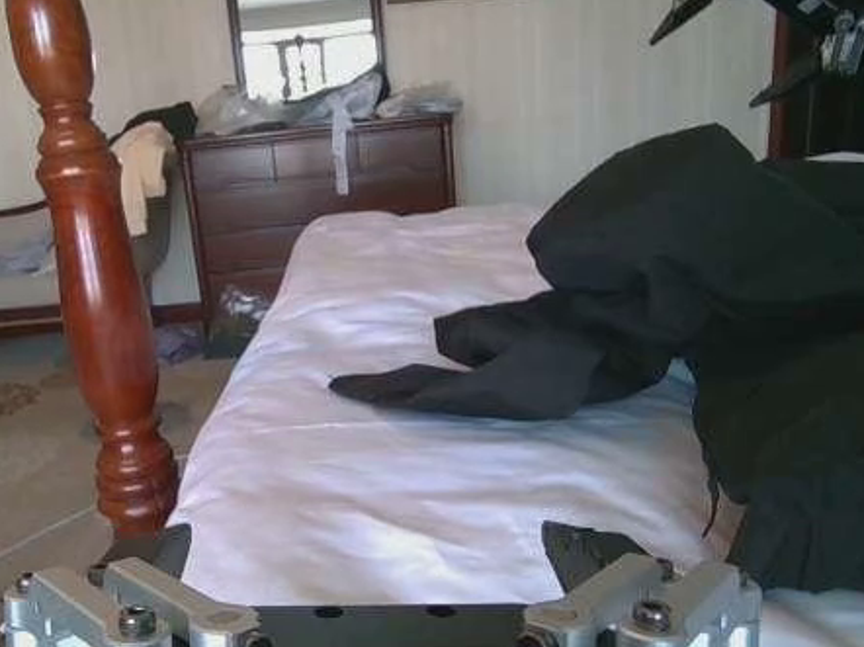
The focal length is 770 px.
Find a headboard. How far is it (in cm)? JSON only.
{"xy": [100, 288], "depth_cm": 83.2}
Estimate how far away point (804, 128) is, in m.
3.56
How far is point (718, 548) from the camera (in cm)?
37.5
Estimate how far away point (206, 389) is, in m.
2.82
